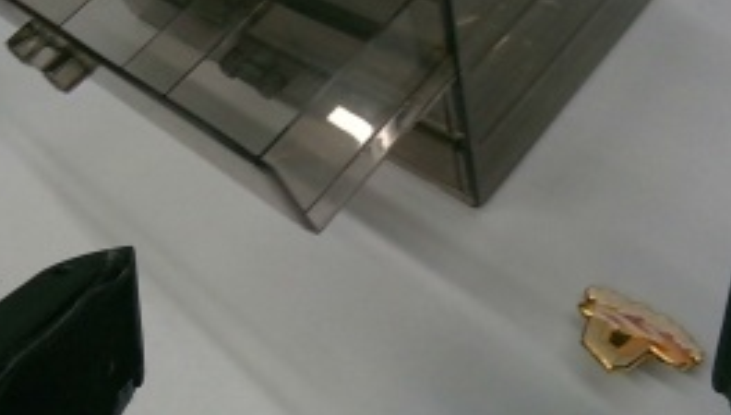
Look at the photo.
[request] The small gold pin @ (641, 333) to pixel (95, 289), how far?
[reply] About 164 millimetres.
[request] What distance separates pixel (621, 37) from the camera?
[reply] About 252 millimetres.
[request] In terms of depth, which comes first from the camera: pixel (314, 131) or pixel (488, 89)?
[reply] Pixel (314, 131).
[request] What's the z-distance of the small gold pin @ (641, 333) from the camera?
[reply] About 181 millimetres.
